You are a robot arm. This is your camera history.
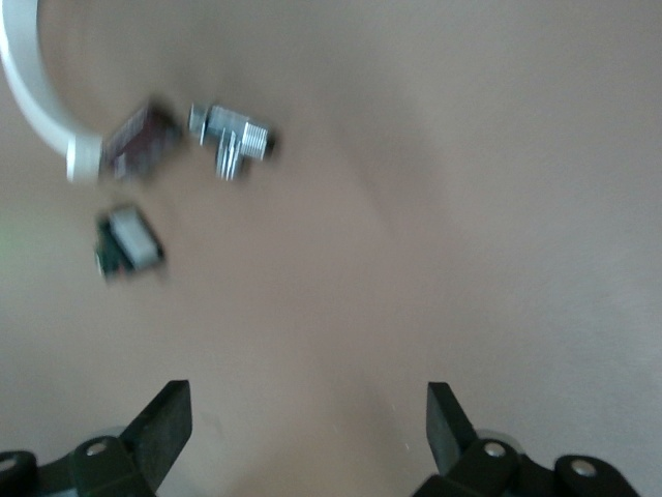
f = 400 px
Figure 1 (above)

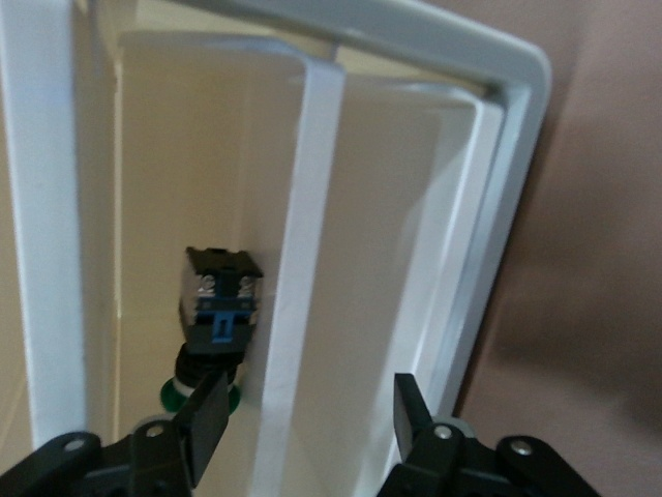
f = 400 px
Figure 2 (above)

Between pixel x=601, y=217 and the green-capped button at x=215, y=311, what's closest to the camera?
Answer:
pixel x=601, y=217
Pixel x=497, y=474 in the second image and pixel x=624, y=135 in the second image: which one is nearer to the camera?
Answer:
pixel x=497, y=474 in the second image
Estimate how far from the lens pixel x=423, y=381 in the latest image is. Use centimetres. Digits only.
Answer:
18
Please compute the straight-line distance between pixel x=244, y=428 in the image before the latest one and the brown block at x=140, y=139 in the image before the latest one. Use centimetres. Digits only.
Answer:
26
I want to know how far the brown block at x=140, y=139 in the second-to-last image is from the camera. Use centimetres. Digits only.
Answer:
29
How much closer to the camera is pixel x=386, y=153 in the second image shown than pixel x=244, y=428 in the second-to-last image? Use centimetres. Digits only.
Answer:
17
